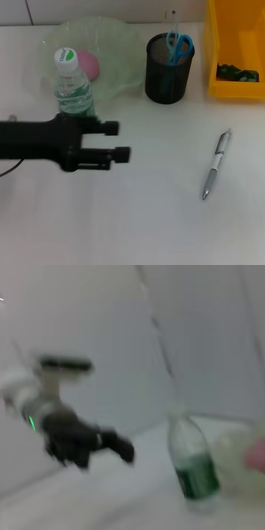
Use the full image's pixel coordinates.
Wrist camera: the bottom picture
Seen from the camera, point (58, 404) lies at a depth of 0.559 m.
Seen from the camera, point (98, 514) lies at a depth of 0.630 m.
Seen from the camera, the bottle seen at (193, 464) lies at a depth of 0.471 m.
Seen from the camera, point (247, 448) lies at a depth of 0.590 m.
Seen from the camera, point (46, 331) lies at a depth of 0.930 m.
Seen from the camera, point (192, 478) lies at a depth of 0.476 m.
